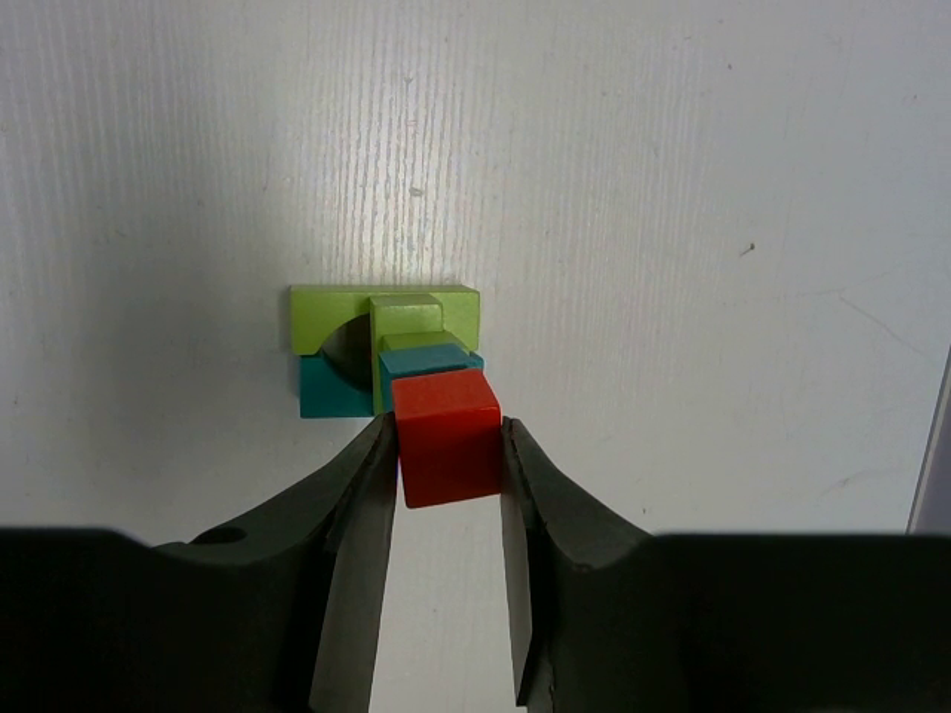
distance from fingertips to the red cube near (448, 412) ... 0.012 m
